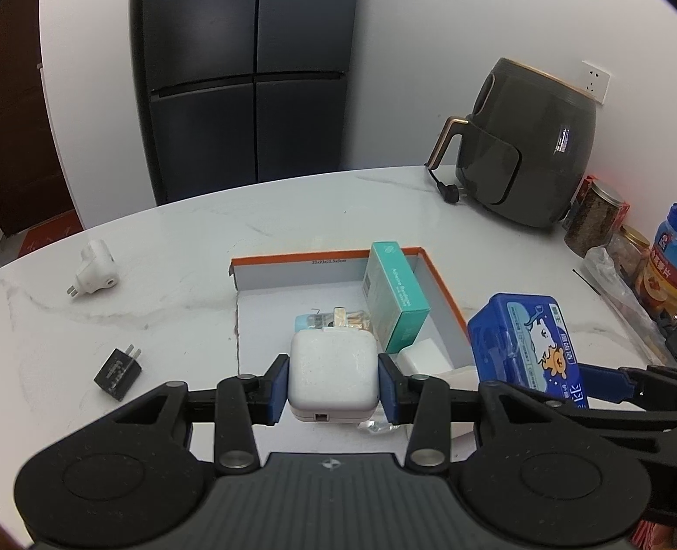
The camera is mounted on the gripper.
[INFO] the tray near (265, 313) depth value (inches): 14
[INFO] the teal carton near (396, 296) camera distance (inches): 12
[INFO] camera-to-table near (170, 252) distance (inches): 17
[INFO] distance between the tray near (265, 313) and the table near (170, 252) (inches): 7
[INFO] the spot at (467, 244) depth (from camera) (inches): 20
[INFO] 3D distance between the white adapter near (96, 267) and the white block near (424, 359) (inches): 16
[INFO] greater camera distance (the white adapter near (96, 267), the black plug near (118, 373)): white adapter
